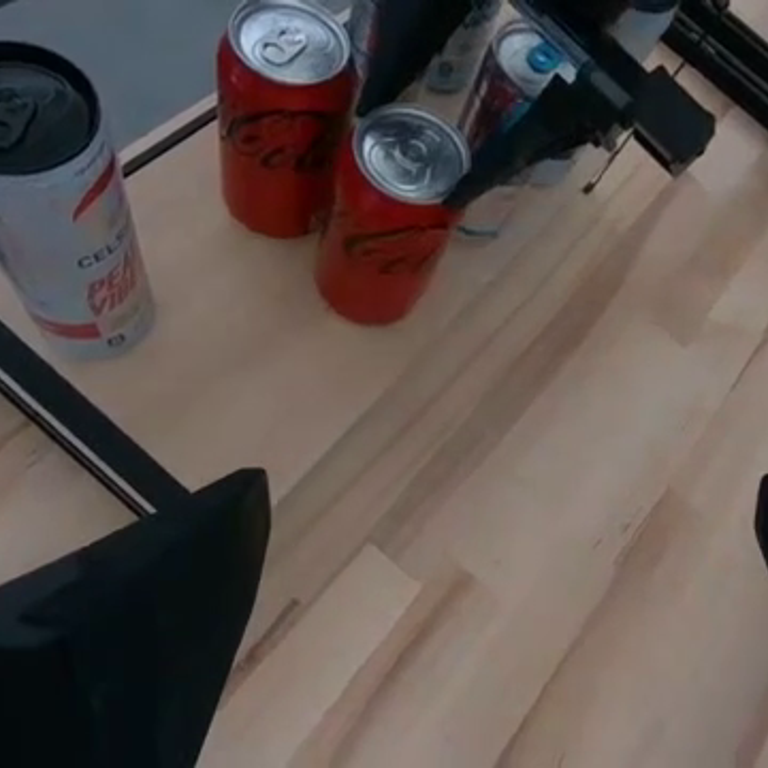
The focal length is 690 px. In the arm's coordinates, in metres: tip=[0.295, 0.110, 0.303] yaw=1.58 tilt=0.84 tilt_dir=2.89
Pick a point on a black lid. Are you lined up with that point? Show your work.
Black lid: pixel (7, 105)
Spot straight below the gripper: (330, 666)
Gap right in the picture ≈ -0.145 m
Gap up in the picture ≈ 0.156 m
Picture right, in the arm's axes = (cos(yaw), sin(yaw)) = (cos(1.58), sin(1.58)) = (-0.009, 1.000)
Picture up, in the arm's axes = (-sin(yaw), cos(yaw)) = (-1.000, -0.009)
Move = gap right × picture right + gap up × picture up = -0.145 × (-0.009, 1.000) + 0.156 × (-1.000, -0.009) = (-0.155, -0.146) m
Goal = tip + move = (0.295, 0.110) + (-0.155, -0.146) = (0.140, -0.036) m
Length of the move = √((-0.155)² + (-0.146)²) = 0.213 m
Lined up (within 0.02 m)? 0.213 ≥ 0.02, so no
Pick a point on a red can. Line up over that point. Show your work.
Red can: pixel (286, 77)
Spot straight below the gripper: (330, 666)
Gap right in the picture ≈ -0.059 m
Gap up in the picture ≈ 0.230 m
Picture right, in the arm's axes = (cos(yaw), sin(yaw)) = (cos(1.58), sin(1.58)) = (-0.009, 1.000)
Picture up, in the arm's axes = (-sin(yaw), cos(yaw)) = (-1.000, -0.009)
Move = gap right × picture right + gap up × picture up = -0.059 × (-0.009, 1.000) + 0.230 × (-1.000, -0.009) = (-0.229, -0.061) m
Goal = tip + move = (0.295, 0.110) + (-0.229, -0.061) = (0.066, 0.049) m
Length of the move = √((-0.229)² + (-0.061)²) = 0.237 m
Lined up before the move (within 0.02 m)? 0.237 ≥ 0.02, so no
